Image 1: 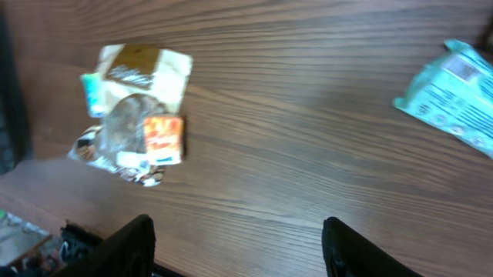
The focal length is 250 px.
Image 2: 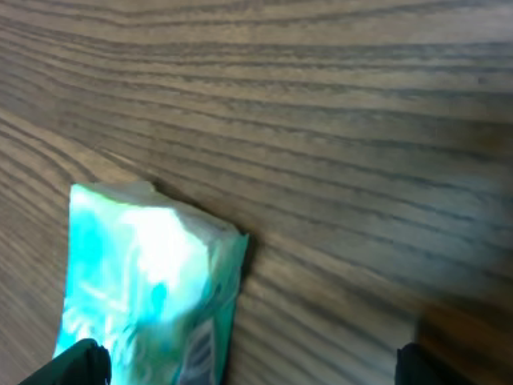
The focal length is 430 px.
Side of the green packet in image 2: left.
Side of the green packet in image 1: right.
